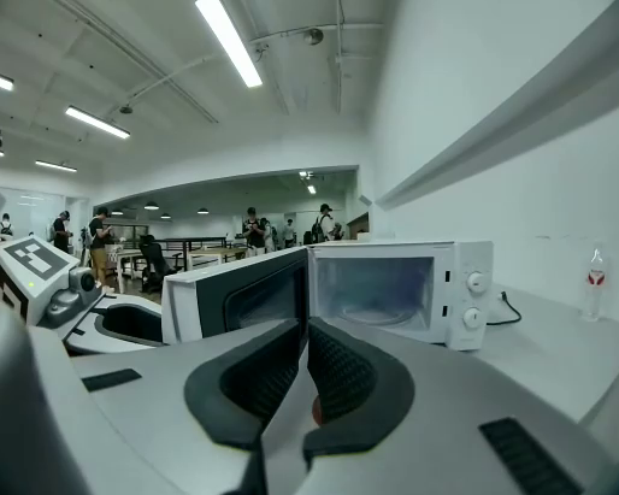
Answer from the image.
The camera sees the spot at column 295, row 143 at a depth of 2.76 m.
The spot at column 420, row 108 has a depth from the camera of 0.94 m.
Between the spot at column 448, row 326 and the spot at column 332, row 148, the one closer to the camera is the spot at column 448, row 326.
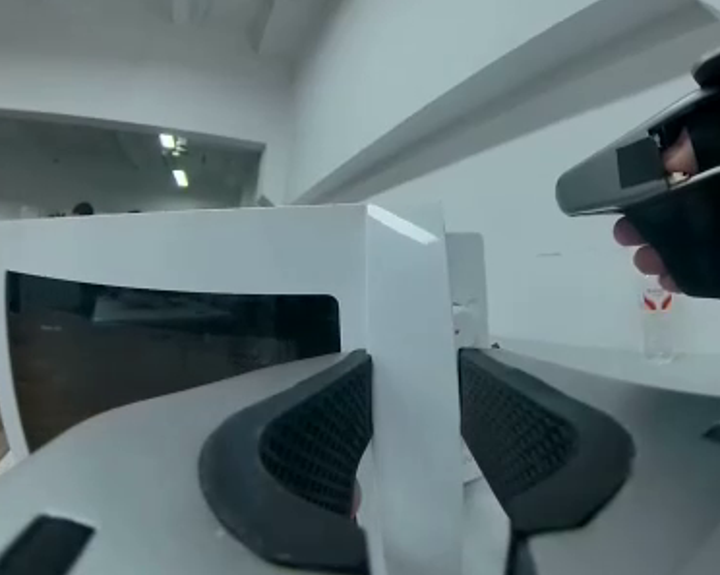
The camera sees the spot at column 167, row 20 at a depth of 1.86 m.
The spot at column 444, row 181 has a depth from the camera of 0.96 m.
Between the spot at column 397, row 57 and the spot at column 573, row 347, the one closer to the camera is the spot at column 573, row 347.
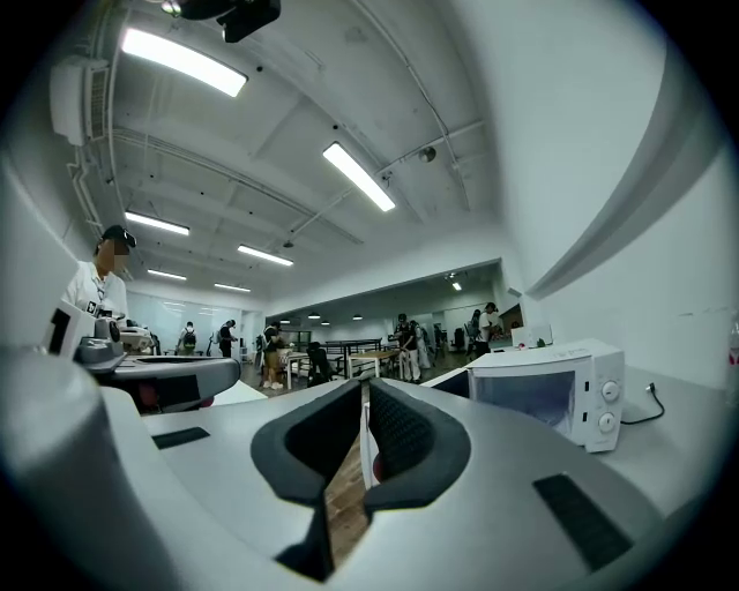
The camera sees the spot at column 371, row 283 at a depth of 3.74 m.
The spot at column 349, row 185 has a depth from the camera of 2.47 m.
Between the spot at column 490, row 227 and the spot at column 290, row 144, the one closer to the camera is the spot at column 290, row 144.
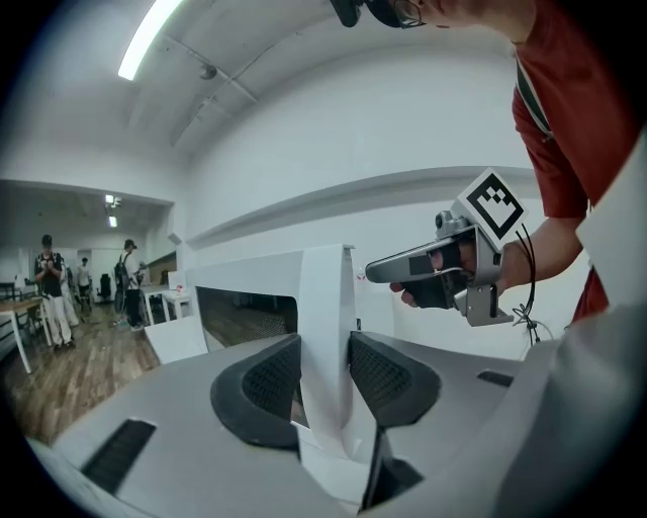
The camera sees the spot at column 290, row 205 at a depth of 1.22 m.
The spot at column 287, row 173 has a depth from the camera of 1.08 m.
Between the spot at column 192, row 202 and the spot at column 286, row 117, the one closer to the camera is the spot at column 286, row 117.
